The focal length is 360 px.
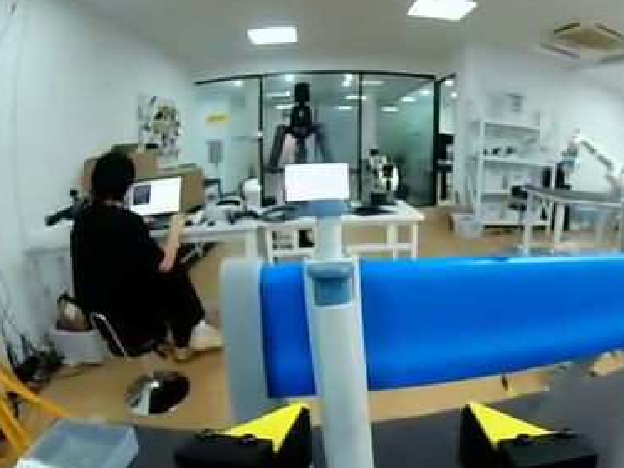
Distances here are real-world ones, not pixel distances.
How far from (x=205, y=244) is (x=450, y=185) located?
365.4 centimetres

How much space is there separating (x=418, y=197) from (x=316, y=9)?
11.664ft

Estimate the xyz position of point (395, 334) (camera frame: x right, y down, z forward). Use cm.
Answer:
(4.2, 5.2, 17.4)

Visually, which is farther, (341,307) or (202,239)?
(202,239)

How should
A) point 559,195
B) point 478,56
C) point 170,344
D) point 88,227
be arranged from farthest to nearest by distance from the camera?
point 478,56, point 559,195, point 170,344, point 88,227

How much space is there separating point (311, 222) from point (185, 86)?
4495mm

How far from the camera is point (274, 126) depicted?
565.5cm

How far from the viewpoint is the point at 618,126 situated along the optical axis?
3864 millimetres

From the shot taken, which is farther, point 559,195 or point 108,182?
point 559,195

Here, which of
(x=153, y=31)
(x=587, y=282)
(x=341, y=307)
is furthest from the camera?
(x=153, y=31)

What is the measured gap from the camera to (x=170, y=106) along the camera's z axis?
4.48m

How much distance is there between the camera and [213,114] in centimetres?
559.9

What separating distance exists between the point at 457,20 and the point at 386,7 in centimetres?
84.5

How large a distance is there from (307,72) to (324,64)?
29.9 centimetres

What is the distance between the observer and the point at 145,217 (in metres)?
1.88

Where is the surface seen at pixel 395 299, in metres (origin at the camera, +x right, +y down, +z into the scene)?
(0.042, 0.033, 0.175)

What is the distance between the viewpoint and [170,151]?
455.2 cm

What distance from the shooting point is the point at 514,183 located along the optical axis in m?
4.20

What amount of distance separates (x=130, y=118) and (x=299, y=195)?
272.1 cm

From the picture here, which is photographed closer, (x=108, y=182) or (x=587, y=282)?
(x=587, y=282)

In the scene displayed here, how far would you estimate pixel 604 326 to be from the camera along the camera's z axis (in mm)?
168

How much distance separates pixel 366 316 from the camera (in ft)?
0.57

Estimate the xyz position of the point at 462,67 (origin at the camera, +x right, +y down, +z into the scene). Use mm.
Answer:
(1889, -2310, 4136)
